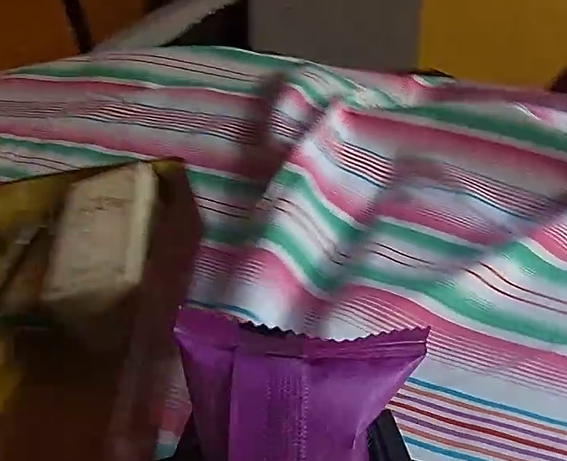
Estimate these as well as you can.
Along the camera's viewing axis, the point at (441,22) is 80 centimetres out.
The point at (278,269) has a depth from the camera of 27 centimetres.
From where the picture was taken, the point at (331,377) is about 10 centimetres away.
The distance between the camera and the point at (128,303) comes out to 23 centimetres.
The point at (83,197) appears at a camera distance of 27 centimetres.
